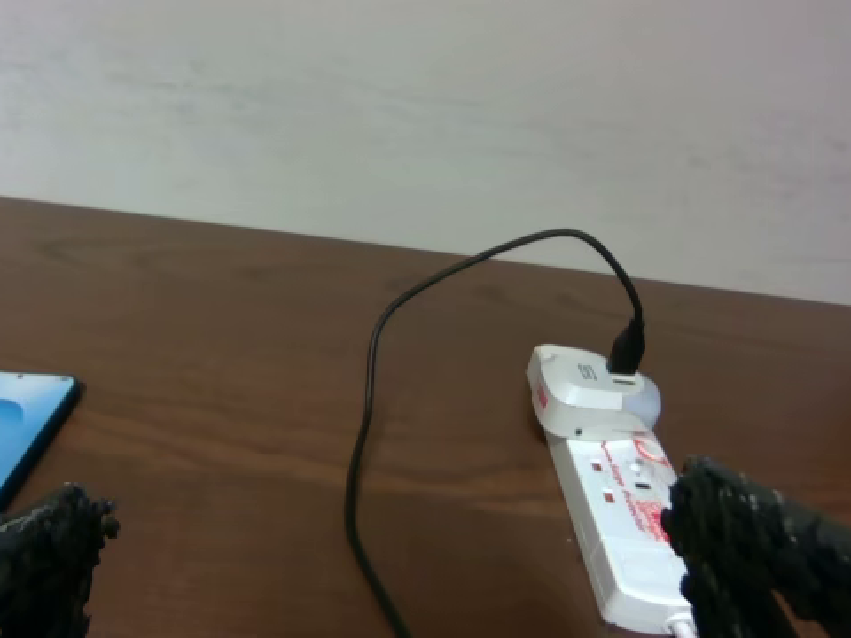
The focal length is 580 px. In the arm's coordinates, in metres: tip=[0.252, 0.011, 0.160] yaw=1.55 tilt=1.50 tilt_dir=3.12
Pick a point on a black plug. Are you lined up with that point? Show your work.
Black plug: at (628, 348)
Where the gripper would land, going straight down: below the image
Offset right in the image: about 0.163 m
Offset up in the image: about 0.226 m
Image right, in the arm's axes = (cos(yaw), sin(yaw)) = (cos(1.55), sin(1.55)) = (0.021, 1.000)
Image up, in the arm's axes = (-sin(yaw), cos(yaw)) = (-1.000, 0.021)
Move = offset right * image right + offset up * image up = 0.163 * (0.021, 1.000) + 0.226 * (-1.000, 0.021) = (-0.223, 0.168) m
New position = tip + move = (0.252, 0.011) + (-0.223, 0.168) = (0.029, 0.179) m
Length of the move = sqrt((-0.223)^2 + 0.168^2) = 0.279 m
Lined up (within 0.02 m)? 0.279 >= 0.02, so no
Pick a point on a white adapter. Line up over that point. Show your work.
White adapter: at (596, 406)
Where the gripper would land, going straight down: below the image
Offset right in the image: about 0.144 m
Offset up in the image: about 0.203 m
Image right, in the arm's axes = (cos(yaw), sin(yaw)) = (cos(1.55), sin(1.55)) = (0.021, 1.000)
Image up, in the arm's axes = (-sin(yaw), cos(yaw)) = (-1.000, 0.021)
Move = offset right * image right + offset up * image up = 0.144 * (0.021, 1.000) + 0.203 * (-1.000, 0.021) = (-0.200, 0.148) m
New position = tip + move = (0.252, 0.011) + (-0.200, 0.148) = (0.052, 0.159) m
Length of the move = sqrt((-0.200)^2 + 0.148^2) = 0.249 m
Lined up before the move (within 0.02 m)? 0.249 >= 0.02, so no
